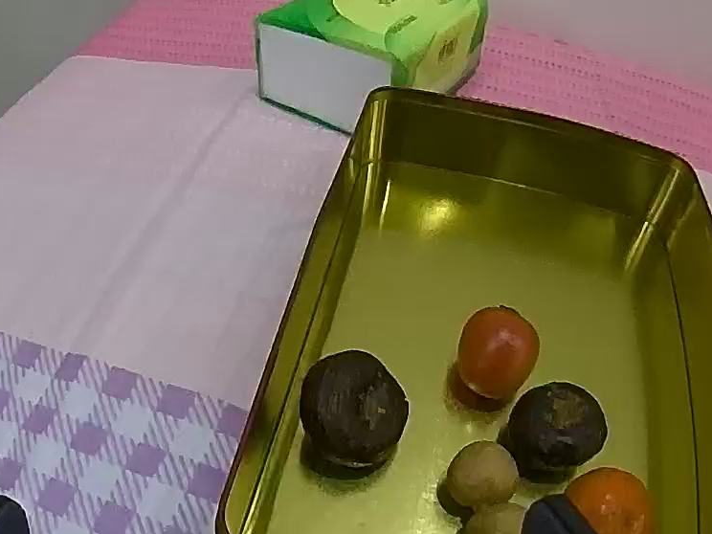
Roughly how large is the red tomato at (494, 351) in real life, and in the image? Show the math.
Real size ≈ 3.4 cm
Edges: (473, 391), (517, 312)
Size in the image = √((517 - 473)² + (391 - 312)²) = 90 px
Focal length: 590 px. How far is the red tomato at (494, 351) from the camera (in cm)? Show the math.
Distance from the camera = focal length × real size / size in the image = 590 × 3.4 / 90 = 22.3 cm
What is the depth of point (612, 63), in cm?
39.3
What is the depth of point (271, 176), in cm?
31.0
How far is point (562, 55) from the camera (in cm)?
39.8
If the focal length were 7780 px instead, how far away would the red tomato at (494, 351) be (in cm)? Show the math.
Distance from the camera = focal length × real size / size in the image = 7780 × 3.4 / 90 = 293.9 cm
